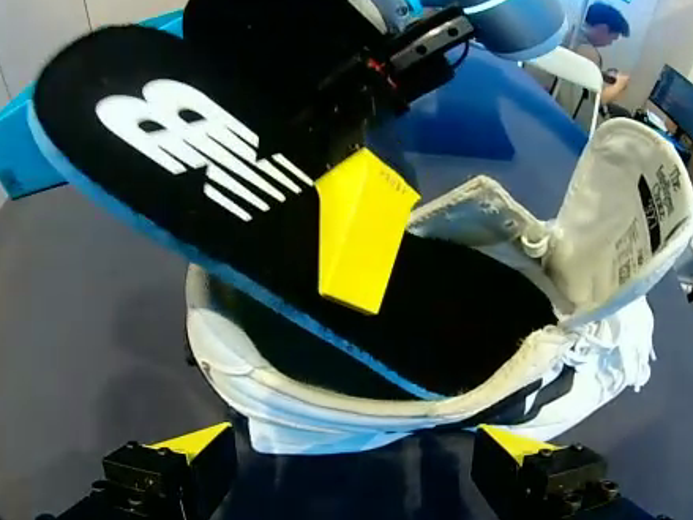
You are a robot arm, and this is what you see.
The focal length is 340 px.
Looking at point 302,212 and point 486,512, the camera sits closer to point 302,212.
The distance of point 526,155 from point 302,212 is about 37.9 centimeters.
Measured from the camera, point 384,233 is 8.9 centimeters away.
